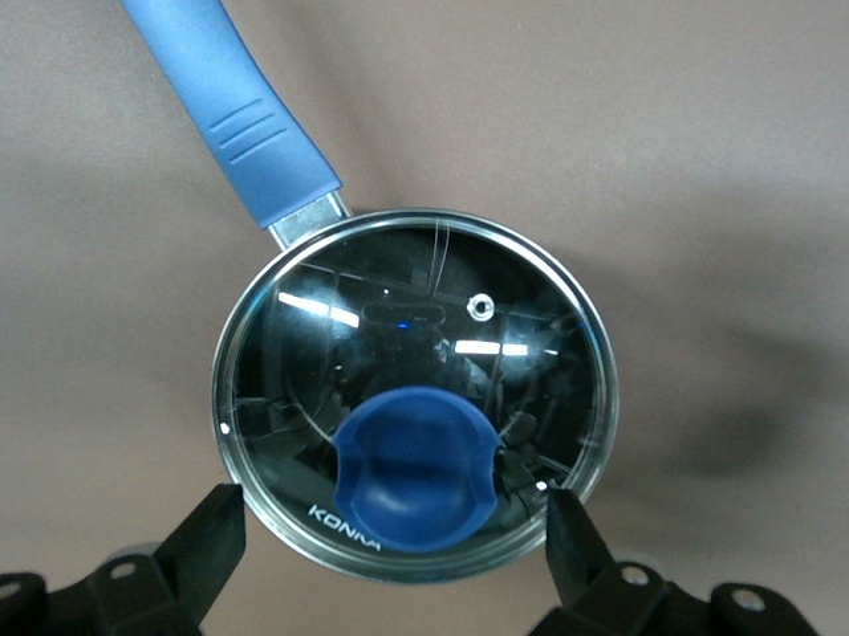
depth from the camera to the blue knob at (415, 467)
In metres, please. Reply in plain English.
The range from the camera to the blue knob at (415, 467) is 0.180 metres.
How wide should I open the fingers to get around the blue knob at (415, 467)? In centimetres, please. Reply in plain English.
The real-world width of the blue knob at (415, 467) is close to 5.4 centimetres.
